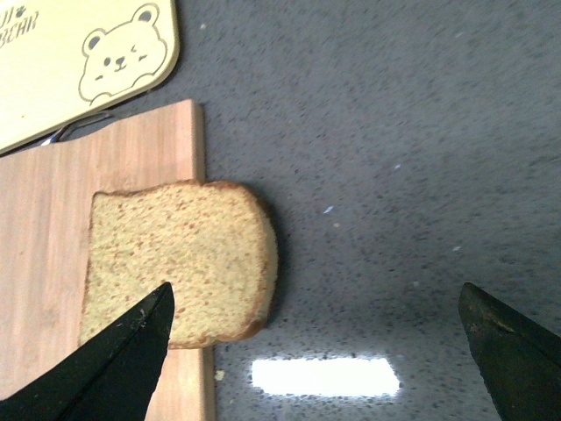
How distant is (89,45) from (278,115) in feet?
0.77

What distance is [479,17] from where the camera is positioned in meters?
0.23

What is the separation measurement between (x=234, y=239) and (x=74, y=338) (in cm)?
15.9

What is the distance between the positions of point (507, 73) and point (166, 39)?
27.4 centimetres

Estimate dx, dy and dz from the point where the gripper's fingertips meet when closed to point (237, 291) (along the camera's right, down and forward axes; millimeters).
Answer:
(-34, 23, 108)

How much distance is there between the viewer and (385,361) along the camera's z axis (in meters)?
0.20

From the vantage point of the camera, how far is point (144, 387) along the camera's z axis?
8.4 cm

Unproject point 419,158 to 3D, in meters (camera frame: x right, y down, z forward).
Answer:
(0.087, -0.036, 0.220)

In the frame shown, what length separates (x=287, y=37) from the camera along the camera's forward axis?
0.28 metres

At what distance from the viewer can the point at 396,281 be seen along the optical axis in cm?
20.8

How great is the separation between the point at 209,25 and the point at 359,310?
268 mm

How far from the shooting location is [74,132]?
1.069 feet

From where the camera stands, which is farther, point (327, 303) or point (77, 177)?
point (77, 177)

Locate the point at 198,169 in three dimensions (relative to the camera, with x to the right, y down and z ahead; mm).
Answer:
(-62, -34, 265)

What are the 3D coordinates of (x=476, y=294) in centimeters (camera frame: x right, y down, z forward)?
(5.3, 2.2, 9.4)

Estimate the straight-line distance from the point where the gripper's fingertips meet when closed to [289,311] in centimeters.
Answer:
13.2

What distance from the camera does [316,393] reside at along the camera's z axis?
0.21 m

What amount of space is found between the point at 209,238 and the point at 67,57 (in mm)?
289

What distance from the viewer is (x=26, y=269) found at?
0.30 m

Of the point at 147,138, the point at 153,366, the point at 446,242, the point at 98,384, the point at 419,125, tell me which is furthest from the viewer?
the point at 147,138

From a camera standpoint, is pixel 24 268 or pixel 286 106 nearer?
pixel 286 106

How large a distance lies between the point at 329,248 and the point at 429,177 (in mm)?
76

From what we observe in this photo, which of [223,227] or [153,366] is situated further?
[223,227]

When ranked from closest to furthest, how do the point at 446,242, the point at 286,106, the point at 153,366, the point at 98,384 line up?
the point at 98,384, the point at 153,366, the point at 446,242, the point at 286,106

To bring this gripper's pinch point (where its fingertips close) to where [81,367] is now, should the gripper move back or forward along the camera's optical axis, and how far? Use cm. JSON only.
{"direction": "back", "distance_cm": 3.3}

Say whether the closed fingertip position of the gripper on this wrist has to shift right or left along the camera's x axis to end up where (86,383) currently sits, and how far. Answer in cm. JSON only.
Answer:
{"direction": "left", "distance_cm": 4.4}

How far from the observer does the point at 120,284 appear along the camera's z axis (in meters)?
0.24
